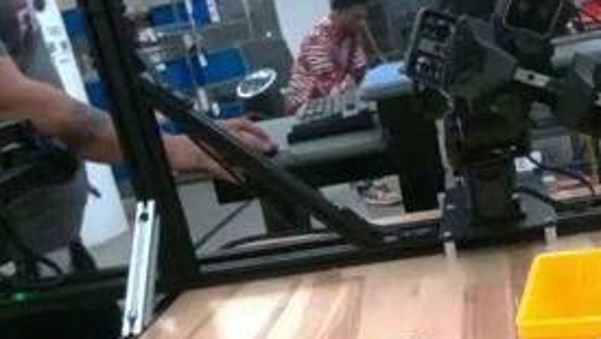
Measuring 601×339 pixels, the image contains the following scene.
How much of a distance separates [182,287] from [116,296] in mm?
76

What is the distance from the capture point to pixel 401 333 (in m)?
0.568

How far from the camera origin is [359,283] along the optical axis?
0.712 m

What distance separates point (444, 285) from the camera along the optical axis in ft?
2.130

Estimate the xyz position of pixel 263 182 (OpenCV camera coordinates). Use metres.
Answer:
(-0.039, 0.017, 0.832)

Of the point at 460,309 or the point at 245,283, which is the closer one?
the point at 460,309

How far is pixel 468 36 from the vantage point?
0.539m

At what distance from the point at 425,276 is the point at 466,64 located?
9.24 inches

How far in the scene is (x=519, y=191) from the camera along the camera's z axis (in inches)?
29.74

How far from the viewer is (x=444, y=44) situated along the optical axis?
563 millimetres

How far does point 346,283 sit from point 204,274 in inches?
7.48

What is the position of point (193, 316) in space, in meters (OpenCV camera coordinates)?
(-0.105, 0.149, 0.736)

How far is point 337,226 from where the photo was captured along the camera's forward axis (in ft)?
2.647

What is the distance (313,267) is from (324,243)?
0.176ft

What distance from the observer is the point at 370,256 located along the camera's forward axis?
0.784 meters

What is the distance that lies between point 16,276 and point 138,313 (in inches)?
10.88

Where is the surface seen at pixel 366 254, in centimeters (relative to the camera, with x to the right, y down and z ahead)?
(7.4, 9.5, 78.1)

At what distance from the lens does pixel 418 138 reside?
109.5 cm

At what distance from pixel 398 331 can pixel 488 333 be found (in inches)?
3.15
